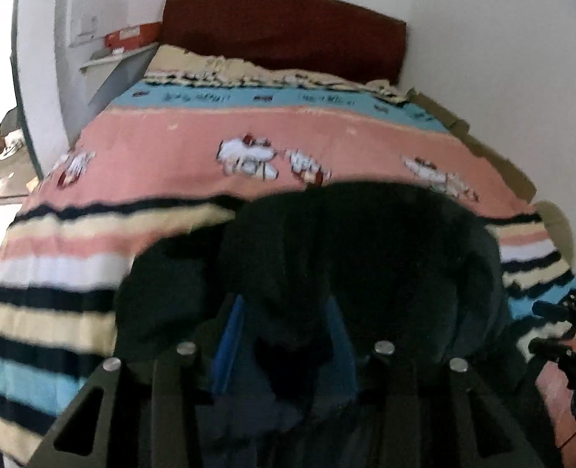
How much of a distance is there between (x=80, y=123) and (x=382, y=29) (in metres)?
1.775

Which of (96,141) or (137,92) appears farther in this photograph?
(137,92)

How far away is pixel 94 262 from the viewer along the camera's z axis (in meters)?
0.278

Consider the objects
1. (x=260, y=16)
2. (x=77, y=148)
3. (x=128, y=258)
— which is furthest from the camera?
(x=260, y=16)

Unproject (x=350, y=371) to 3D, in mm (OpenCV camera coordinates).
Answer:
(19, 42, 70)

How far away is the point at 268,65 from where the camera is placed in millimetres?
1224

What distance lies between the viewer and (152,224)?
1.136 ft

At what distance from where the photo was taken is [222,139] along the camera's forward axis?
59.7cm

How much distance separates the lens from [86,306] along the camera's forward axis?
0.236 m

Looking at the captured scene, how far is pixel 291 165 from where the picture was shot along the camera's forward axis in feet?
1.853

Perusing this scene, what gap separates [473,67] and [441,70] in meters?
0.244

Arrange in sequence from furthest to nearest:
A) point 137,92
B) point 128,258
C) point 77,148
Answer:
point 137,92 → point 77,148 → point 128,258

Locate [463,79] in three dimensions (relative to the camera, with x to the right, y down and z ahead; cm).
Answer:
(89.0, -77.4, 89.8)

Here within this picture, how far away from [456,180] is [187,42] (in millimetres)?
1441

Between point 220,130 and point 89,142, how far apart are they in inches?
14.97

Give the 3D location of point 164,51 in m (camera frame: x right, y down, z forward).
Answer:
(-0.661, -0.979, 1.007)

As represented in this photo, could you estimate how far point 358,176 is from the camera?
0.588 m

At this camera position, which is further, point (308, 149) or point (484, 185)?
point (484, 185)

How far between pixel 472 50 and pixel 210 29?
1373mm

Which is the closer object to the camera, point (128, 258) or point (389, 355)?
point (389, 355)

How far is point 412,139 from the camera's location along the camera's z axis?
2.910 feet

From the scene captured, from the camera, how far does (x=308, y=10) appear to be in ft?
3.394

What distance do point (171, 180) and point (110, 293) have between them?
0.245 m
